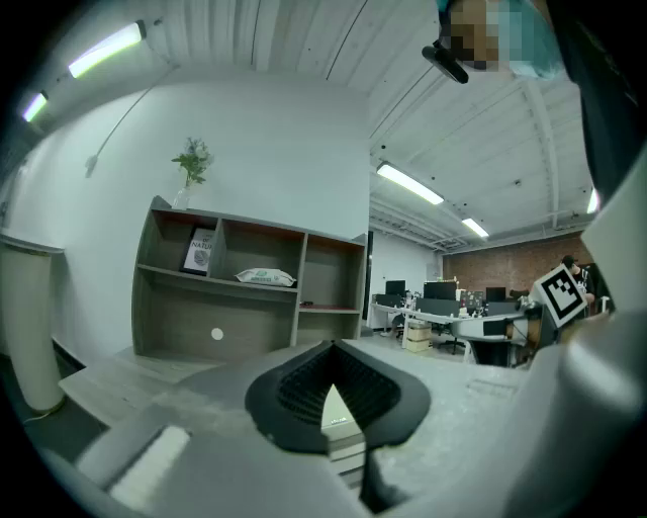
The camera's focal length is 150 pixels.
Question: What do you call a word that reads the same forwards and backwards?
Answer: A word that reads the same in both directions is called a palindrome.

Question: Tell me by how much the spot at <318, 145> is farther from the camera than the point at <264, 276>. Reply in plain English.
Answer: That's about 276 mm.

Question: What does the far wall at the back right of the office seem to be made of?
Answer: It seems to be made of brick.

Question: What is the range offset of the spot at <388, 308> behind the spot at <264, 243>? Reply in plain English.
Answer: My estimate is 2395 mm.

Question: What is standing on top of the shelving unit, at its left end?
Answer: It's a clear vase holding a leafy green plant.

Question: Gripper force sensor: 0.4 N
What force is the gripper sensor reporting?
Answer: 0.4 N

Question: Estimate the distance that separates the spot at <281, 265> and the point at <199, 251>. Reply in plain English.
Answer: 339 mm or so.

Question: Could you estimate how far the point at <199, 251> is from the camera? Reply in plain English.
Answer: About 492 mm from the camera.

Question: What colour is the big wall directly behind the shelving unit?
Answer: The wall is white.

